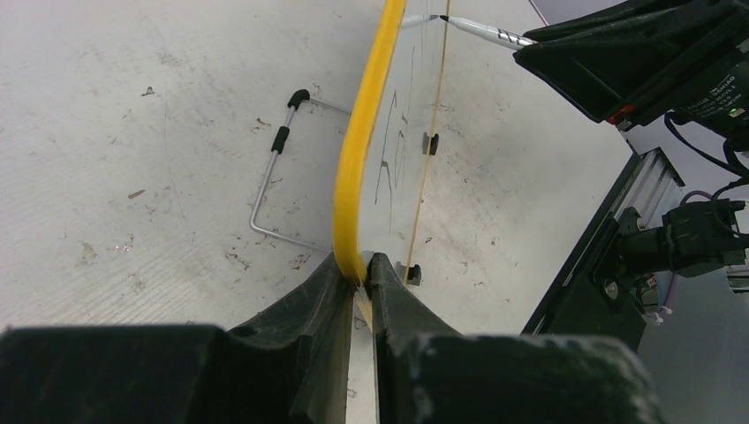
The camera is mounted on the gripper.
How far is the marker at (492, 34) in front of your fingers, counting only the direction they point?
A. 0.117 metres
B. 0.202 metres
B
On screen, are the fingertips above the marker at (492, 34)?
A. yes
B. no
B
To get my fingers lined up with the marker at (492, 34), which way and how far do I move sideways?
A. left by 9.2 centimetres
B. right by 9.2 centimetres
B
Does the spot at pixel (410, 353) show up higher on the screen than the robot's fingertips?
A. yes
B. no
B
